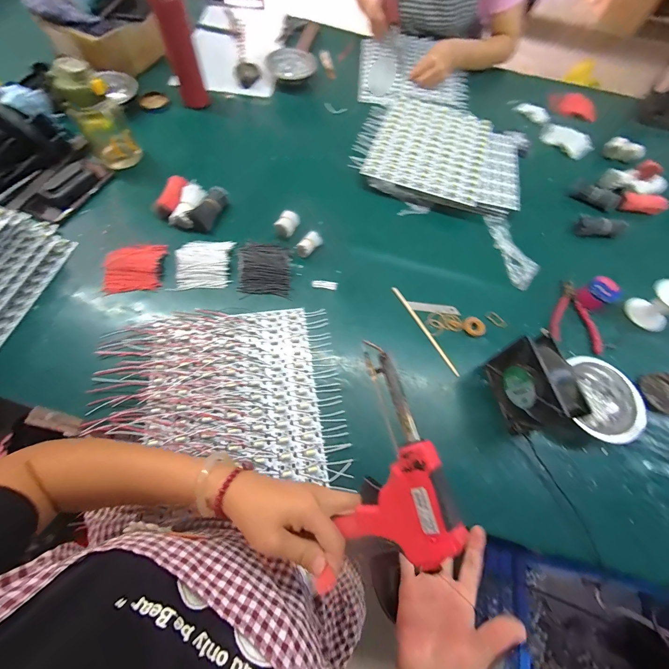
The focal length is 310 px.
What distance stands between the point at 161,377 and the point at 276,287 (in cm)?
23.6

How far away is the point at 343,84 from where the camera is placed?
833 mm

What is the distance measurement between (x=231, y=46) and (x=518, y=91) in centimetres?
81.2

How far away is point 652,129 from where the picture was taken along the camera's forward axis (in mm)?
877

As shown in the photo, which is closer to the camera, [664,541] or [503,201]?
[664,541]

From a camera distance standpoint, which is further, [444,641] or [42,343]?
[42,343]

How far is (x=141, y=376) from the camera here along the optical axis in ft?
1.53

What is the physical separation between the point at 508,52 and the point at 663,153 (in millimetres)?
517

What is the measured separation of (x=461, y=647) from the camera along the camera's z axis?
0.30 metres

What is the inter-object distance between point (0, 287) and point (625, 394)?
988mm

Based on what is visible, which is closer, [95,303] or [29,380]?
[29,380]

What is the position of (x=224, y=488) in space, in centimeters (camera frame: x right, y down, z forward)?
(-10.4, 14.5, 29.3)

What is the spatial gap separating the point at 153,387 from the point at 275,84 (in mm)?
810

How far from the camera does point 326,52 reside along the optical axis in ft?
2.82

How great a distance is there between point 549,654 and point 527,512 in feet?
2.68

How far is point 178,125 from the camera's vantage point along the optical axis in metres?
0.69

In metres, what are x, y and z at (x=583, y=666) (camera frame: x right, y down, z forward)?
(0.693, 0.926, 0.866)

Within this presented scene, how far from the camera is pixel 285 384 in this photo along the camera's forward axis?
487 millimetres

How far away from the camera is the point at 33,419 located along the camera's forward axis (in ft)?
1.56

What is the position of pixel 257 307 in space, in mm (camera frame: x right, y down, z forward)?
(-136, -48, 550)

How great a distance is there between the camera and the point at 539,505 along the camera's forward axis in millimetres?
443

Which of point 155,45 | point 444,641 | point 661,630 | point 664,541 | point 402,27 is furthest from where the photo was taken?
point 402,27

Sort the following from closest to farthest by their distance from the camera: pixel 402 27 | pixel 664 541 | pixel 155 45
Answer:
pixel 664 541 < pixel 155 45 < pixel 402 27
